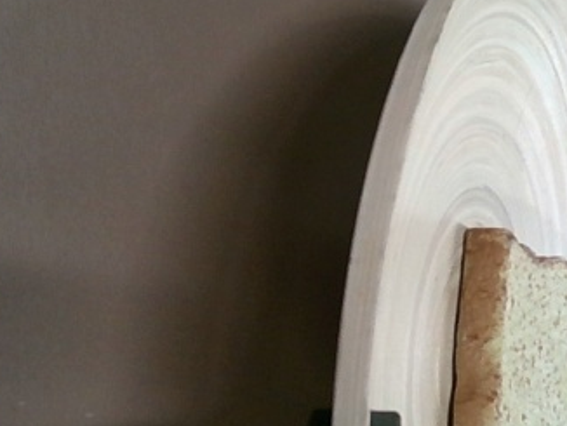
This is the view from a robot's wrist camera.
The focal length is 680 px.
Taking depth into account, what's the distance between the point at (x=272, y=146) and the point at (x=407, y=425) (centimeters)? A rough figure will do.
10 centimeters

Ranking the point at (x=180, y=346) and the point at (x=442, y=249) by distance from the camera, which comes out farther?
the point at (x=442, y=249)

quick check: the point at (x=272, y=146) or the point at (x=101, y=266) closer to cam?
the point at (x=101, y=266)

